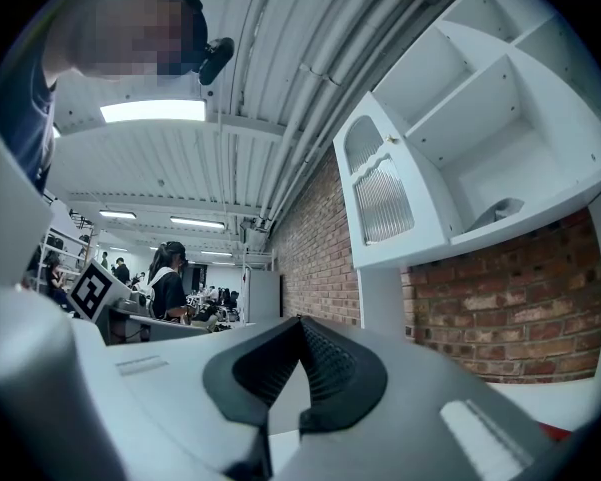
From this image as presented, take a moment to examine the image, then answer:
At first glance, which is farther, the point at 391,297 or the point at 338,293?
the point at 338,293

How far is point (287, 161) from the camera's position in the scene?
1.723 m

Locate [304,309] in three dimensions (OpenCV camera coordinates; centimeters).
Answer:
(4.3, 75.1, 155.0)

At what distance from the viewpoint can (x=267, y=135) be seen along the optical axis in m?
1.396

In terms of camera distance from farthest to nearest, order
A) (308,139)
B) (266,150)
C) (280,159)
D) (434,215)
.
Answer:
(266,150)
(280,159)
(308,139)
(434,215)

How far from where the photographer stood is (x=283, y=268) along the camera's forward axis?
2.519 m

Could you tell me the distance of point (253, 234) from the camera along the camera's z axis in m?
3.721

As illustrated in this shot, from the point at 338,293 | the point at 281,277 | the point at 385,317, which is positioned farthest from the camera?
the point at 281,277

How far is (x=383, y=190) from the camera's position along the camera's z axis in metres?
0.404

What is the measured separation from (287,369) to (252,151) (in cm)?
229.9

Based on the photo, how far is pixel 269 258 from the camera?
10.812 ft

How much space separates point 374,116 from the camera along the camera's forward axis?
0.411 metres

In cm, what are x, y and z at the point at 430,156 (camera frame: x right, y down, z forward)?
(41.3, -27.1, 35.6)

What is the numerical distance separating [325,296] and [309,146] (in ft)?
4.883

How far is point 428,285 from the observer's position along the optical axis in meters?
0.480

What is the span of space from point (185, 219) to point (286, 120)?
282.5 cm

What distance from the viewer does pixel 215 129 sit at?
4.058 ft

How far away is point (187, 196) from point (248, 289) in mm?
2309

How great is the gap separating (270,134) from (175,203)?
8.647 ft

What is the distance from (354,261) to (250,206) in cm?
311.2

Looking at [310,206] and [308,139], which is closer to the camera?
[308,139]

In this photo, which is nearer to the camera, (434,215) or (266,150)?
(434,215)

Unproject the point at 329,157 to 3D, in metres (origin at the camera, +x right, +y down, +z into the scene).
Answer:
(0.285, -0.824, 1.379)
